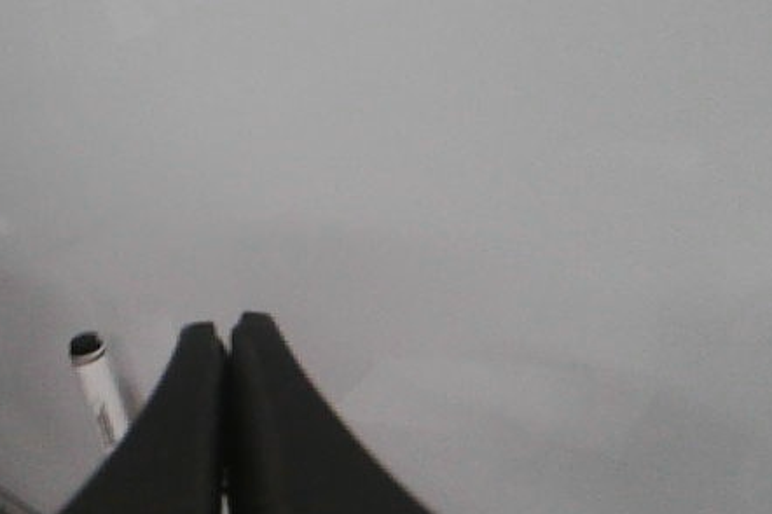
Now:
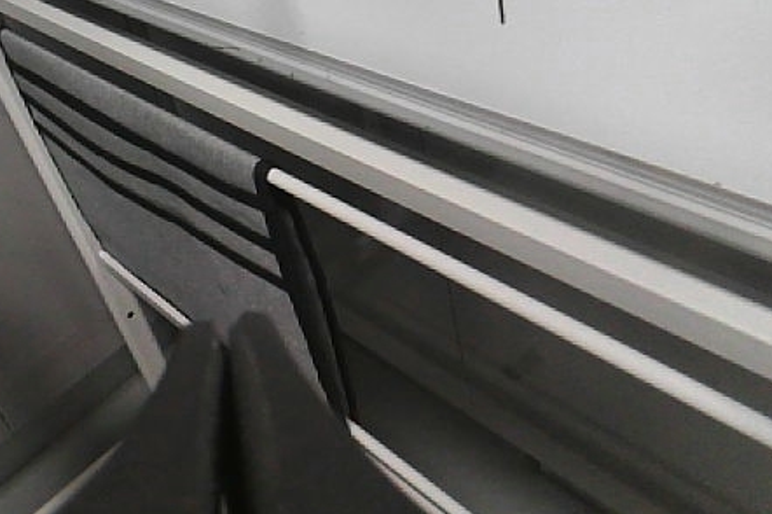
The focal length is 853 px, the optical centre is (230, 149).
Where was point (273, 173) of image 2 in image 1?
out of view
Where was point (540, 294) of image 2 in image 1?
out of view
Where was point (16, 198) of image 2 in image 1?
out of view
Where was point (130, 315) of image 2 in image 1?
out of view
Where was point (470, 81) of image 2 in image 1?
out of view
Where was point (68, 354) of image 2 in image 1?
out of view
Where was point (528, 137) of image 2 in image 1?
out of view
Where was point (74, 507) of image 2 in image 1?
on the gripper
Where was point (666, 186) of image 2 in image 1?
out of view
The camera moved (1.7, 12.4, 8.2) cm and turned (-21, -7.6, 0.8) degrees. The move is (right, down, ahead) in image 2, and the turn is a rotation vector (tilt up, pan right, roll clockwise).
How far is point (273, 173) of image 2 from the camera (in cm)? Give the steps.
In image 1: out of view, so can't triangulate
Estimated depth ~ 52.8 cm
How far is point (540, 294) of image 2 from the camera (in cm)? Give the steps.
In image 1: out of view, so can't triangulate
Estimated depth ~ 37.9 cm
